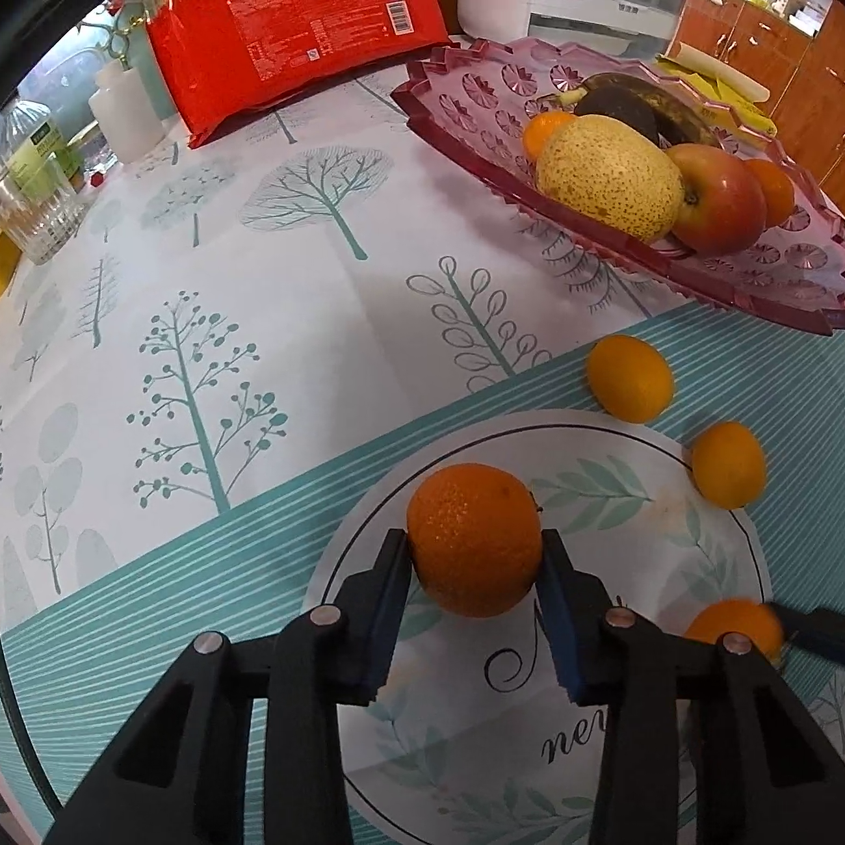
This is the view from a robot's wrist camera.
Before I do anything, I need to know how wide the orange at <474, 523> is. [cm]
3.5 cm
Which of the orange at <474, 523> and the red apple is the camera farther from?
The red apple
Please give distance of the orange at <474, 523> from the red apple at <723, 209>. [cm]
19.1 cm
